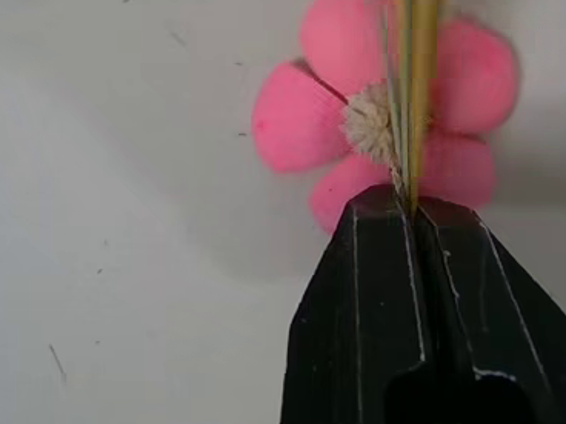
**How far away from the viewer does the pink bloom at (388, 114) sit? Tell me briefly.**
The pink bloom at (388, 114) sits about 9 centimetres away.

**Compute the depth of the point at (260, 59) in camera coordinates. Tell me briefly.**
11 centimetres or so.

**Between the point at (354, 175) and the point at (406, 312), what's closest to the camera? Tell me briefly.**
The point at (406, 312) is closest.

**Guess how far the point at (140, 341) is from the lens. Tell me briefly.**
The camera is 13 centimetres from the point at (140, 341).

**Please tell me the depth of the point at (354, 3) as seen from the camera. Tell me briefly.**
Its depth is about 9 centimetres.

